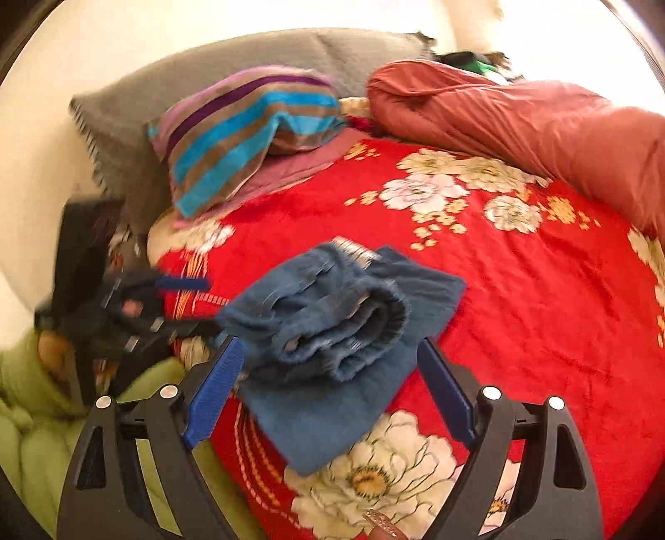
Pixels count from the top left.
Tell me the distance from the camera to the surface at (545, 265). approximately 0.248 metres
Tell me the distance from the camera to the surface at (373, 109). approximately 0.732 metres
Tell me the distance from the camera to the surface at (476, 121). approximately 0.470 metres
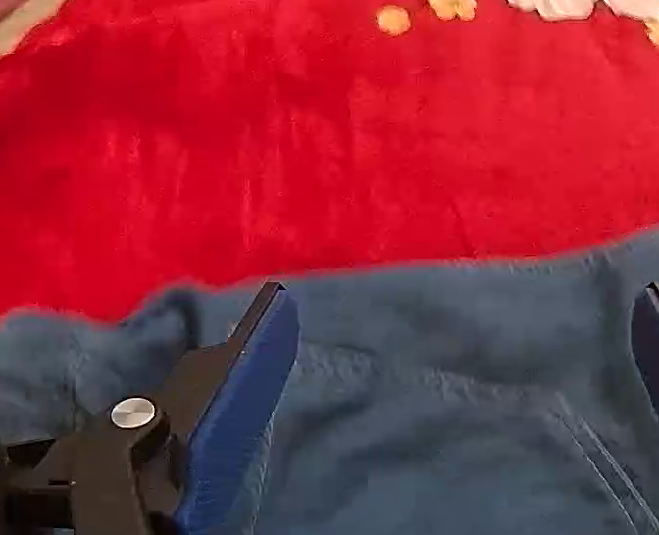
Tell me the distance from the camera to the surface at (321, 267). approximately 0.214 metres
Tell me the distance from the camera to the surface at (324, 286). approximately 0.181 metres
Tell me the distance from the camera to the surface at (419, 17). approximately 0.280 metres
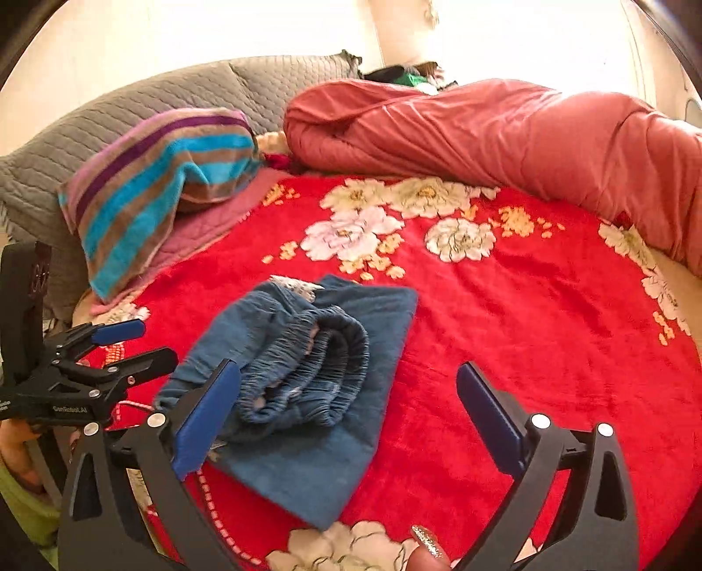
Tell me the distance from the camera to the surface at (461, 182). approximately 0.491 metres
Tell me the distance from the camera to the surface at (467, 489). approximately 0.133 metres
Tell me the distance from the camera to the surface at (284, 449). approximately 0.171 metres
